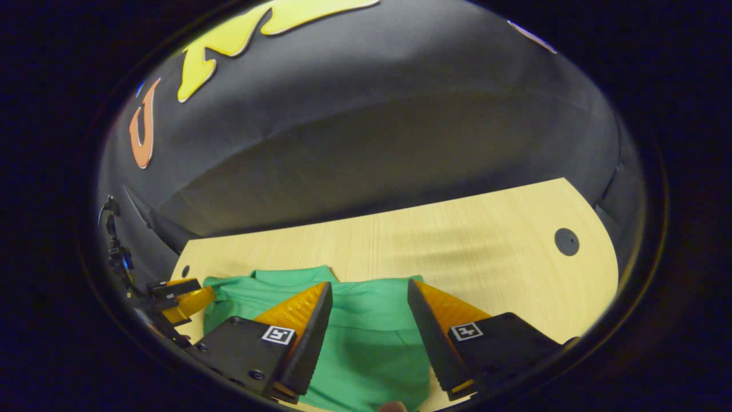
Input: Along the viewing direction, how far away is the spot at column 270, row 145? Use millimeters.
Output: 210 mm
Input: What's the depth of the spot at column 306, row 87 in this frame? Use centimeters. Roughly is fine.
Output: 15 cm
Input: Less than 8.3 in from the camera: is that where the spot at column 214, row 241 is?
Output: No
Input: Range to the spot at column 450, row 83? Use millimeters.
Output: 146 mm
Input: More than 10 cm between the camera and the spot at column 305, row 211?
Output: Yes
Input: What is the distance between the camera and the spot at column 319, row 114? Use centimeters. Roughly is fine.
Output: 18 cm
